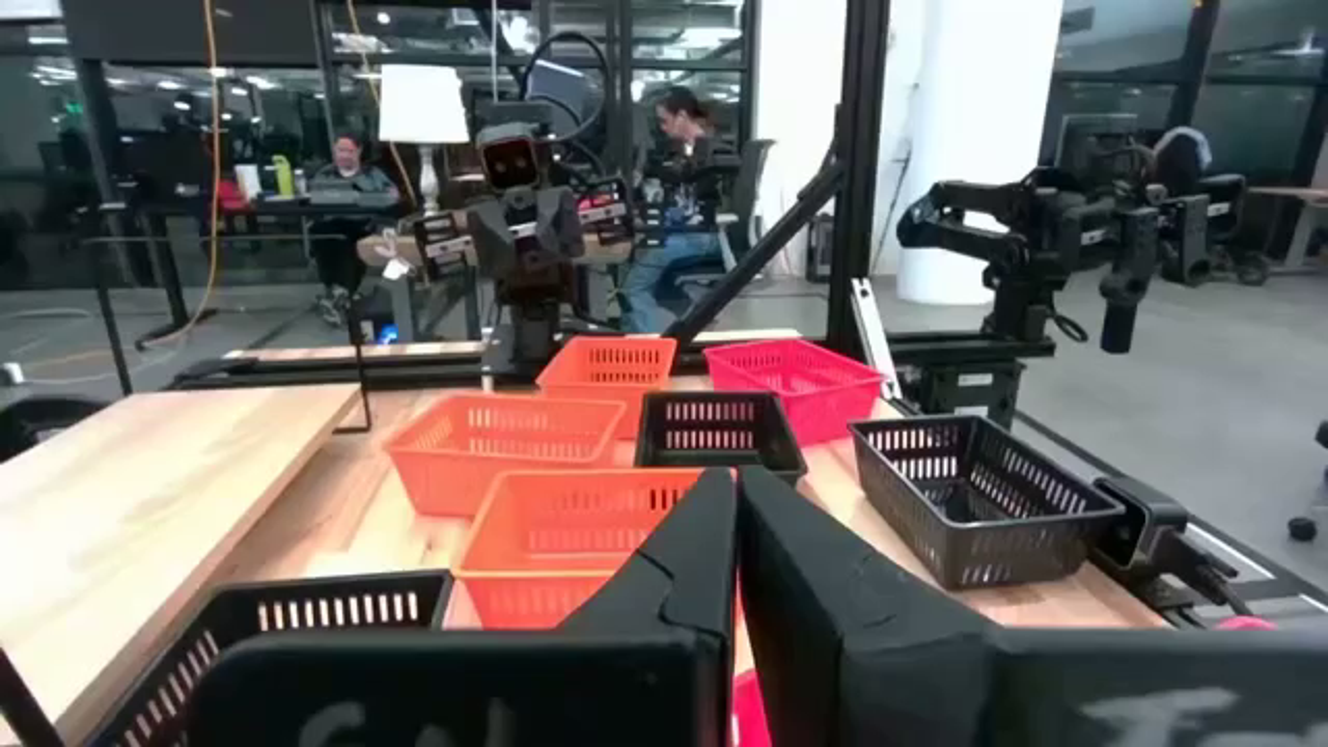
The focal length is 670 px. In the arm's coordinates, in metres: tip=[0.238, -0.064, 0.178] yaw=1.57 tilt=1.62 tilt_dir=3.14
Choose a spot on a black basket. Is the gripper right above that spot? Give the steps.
Black basket: at (1021, 530)
Going straight down, the gripper lands: below the image
Offset right in the image ≈ 0.201 m
Offset up in the image ≈ 0.255 m
Image right, in the arm's axes = (cos(yaw), sin(yaw)) = (cos(1.57), sin(1.57)) = (0.001, 1.000)
Image up, in the arm's axes = (-sin(yaw), cos(yaw)) = (-1.000, 0.001)
Move = offset right * image right + offset up * image up = 0.201 * (0.001, 1.000) + 0.255 * (-1.000, 0.001) = (-0.255, 0.201) m
New position = tip + move = (0.238, -0.064) + (-0.255, 0.201) = (-0.017, 0.137) m
Distance to move = sqrt((-0.255)^2 + 0.201^2) = 0.325 m
Lined up (within 0.02 m)? 0.325 >= 0.02, so no
